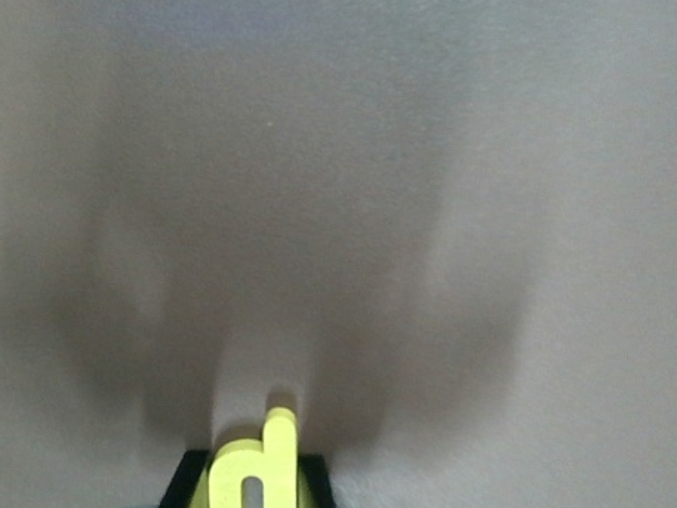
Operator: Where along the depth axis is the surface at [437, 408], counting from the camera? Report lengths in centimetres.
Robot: About 15.1 cm.
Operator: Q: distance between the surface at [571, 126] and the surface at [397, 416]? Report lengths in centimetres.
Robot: About 8.4 cm.
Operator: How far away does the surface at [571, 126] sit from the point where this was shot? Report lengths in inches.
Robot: About 5.7 in.
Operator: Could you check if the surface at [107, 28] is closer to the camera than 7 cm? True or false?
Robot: False.
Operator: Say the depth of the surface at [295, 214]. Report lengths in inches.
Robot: About 5.7 in.
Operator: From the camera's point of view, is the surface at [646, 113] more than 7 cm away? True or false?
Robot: True.
